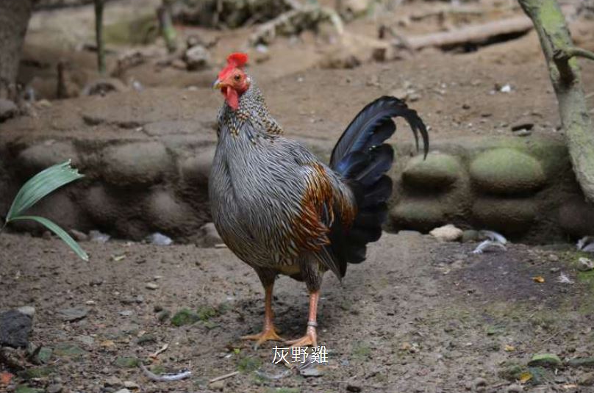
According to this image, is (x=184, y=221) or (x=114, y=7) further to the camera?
(x=114, y=7)

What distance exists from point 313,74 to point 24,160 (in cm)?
297

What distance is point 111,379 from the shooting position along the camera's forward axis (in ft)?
14.3

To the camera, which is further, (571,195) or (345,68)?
(345,68)

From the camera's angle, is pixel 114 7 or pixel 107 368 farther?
pixel 114 7

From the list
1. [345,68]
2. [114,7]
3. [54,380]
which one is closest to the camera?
[54,380]

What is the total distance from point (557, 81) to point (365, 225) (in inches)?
70.4

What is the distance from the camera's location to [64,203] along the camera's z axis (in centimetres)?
719

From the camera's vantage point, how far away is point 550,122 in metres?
6.68

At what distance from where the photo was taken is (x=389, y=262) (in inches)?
221

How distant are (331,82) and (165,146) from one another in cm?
192

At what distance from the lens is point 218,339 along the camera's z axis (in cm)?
490

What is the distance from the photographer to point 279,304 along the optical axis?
17.7ft

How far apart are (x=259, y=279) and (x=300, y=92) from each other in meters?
3.08

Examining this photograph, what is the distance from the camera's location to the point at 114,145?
7.11 m

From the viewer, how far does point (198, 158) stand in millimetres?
6897

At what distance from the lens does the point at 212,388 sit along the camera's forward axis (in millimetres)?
4284

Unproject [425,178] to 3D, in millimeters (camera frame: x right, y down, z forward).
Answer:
(996, -143, 6422)

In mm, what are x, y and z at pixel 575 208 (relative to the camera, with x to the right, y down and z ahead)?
(2036, 91, 6033)

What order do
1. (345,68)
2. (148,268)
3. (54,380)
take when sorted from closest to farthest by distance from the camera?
(54,380)
(148,268)
(345,68)

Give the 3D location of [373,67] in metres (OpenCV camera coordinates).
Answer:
(0.78, -1.32, 8.43)

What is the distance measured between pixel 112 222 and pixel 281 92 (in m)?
2.06

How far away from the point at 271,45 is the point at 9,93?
3.93m
